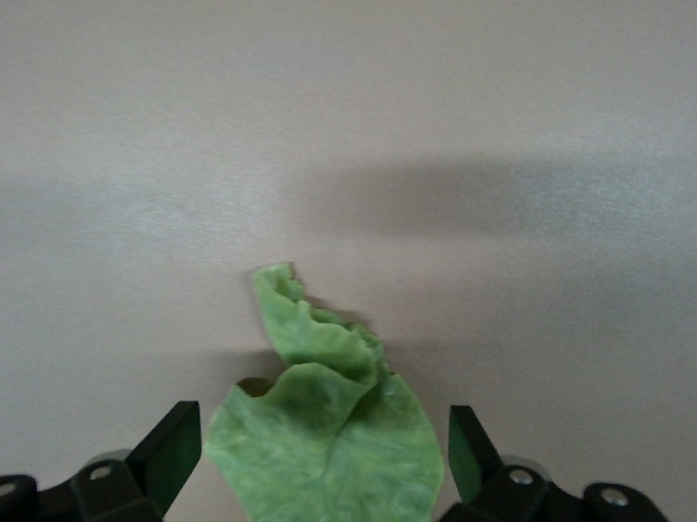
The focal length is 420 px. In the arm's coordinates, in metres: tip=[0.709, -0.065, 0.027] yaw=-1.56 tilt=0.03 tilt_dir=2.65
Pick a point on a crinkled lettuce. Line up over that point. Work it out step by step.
Crinkled lettuce: at (332, 443)
Where the gripper would land: (327, 410)
Error right in the image: about 0.001 m
Error up in the image: about -0.024 m
Image right, in the arm's axes = (cos(yaw), sin(yaw)) = (cos(-1.56), sin(-1.56)) = (0.011, -1.000)
Image up, in the arm's axes = (-sin(yaw), cos(yaw)) = (1.000, 0.011)
Move = error right * image right + error up * image up = 0.001 * (0.011, -1.000) + (-0.024) * (1.000, 0.011) = (-0.024, -0.001) m
Target = tip + move = (0.709, -0.065) + (-0.024, -0.001) = (0.685, -0.066) m
Length of the move = sqrt((-0.024)^2 + (-0.001)^2) = 0.024 m
Lined up before the move (within 0.02 m)? 0.024 >= 0.02, so no
